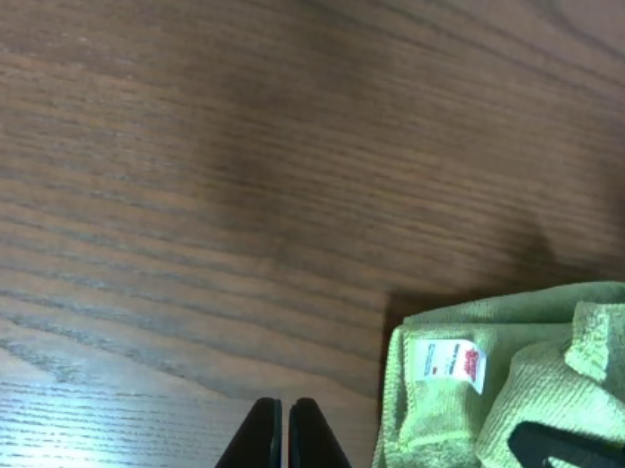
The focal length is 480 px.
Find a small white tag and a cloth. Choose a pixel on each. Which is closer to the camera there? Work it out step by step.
Small white tag: at (451, 358), depth ≈ 23.0 cm
Cloth: at (593, 347), depth ≈ 18.7 cm
Compare the depths: 18.7 < 23.0
Answer: cloth
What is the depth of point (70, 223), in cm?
21.7
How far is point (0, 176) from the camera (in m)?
0.210
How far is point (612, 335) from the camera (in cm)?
19.3
